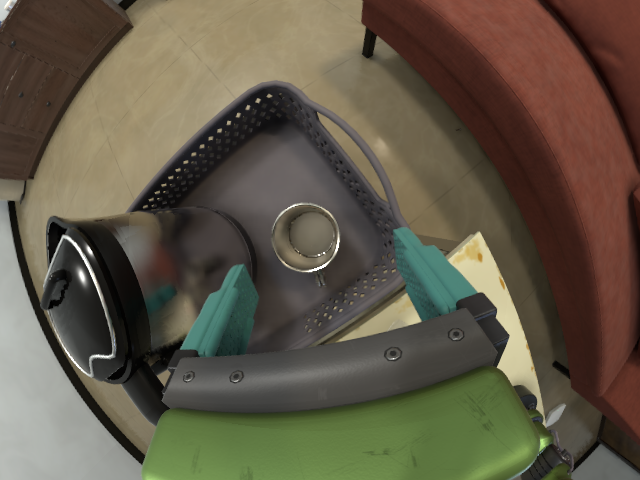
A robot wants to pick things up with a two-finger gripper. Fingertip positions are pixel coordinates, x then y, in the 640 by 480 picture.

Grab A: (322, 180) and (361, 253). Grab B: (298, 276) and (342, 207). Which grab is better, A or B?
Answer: B

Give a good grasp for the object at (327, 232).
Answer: [[294, 202], [330, 265]]

